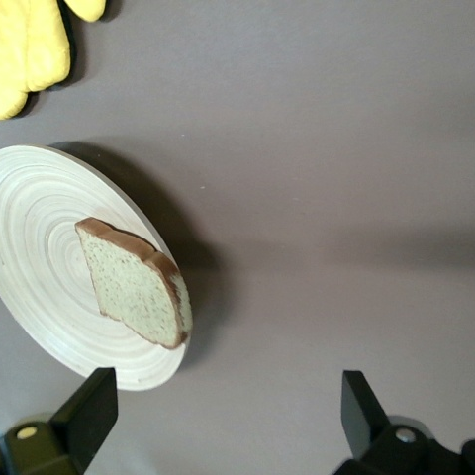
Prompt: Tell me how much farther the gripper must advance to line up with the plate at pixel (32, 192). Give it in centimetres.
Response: 24.7 centimetres

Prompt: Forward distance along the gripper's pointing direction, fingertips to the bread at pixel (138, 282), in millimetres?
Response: 183 millimetres

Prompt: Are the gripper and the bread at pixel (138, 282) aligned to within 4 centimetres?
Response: no

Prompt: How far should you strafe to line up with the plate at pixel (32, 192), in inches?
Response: left: 8.8 inches

